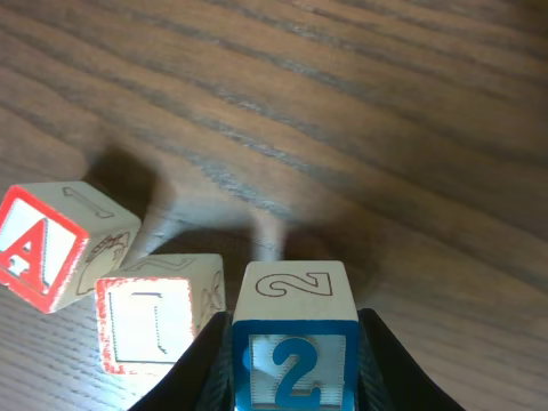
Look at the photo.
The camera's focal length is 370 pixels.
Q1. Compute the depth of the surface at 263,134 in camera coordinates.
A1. 129 millimetres

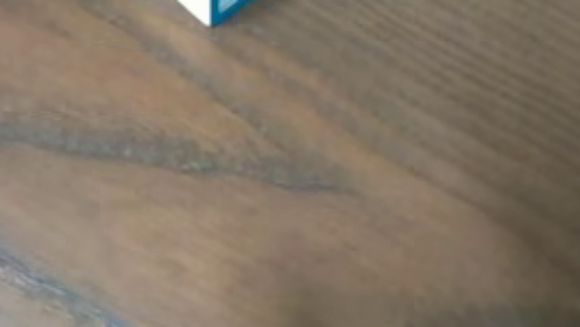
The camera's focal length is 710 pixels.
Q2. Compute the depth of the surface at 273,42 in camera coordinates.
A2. 208 millimetres

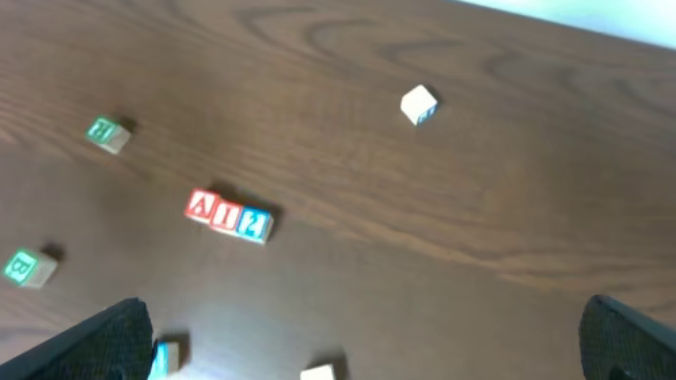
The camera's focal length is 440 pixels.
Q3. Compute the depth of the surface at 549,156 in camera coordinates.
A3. 514 millimetres

